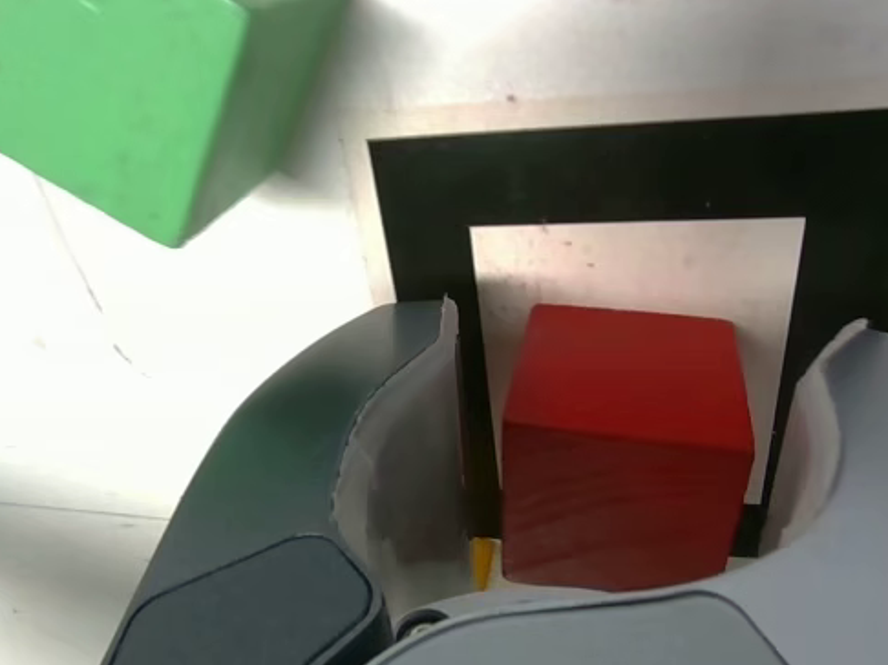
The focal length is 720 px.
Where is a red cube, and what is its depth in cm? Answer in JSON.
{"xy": [627, 419], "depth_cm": 11.8}
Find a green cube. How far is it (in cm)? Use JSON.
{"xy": [139, 70], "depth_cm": 9.6}
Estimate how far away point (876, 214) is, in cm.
12.3
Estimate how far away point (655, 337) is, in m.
0.136
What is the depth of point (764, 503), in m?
0.163
